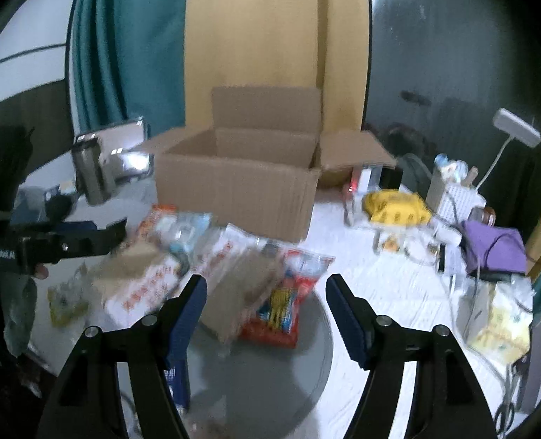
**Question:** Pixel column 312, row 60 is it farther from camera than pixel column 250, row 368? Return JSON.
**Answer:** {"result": true}

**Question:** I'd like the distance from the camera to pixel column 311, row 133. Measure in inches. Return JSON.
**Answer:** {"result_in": 18.4}

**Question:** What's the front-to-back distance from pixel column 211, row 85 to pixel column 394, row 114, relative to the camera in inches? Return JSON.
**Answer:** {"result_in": 6.7}

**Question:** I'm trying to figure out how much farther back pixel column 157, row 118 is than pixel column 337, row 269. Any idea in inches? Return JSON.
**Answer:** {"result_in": 8.9}

